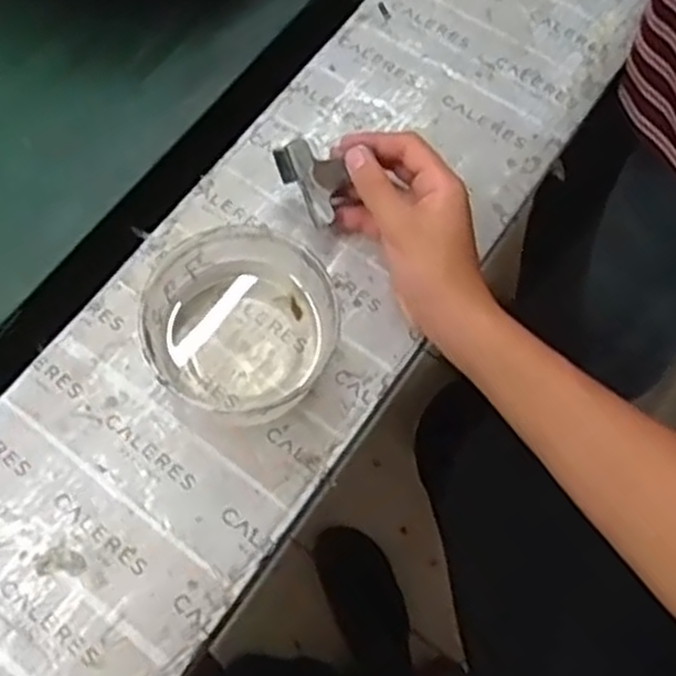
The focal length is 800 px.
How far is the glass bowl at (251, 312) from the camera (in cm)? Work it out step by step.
Edge pixels: (138, 324), (338, 324)
Physical size ≈ 12.5 cm
Size in pixels = 338 - 138 = 200 px
Distance from the camera = focal length · physical size / size in pixels = 800 · 12.5 / 200 = 50.0 cm
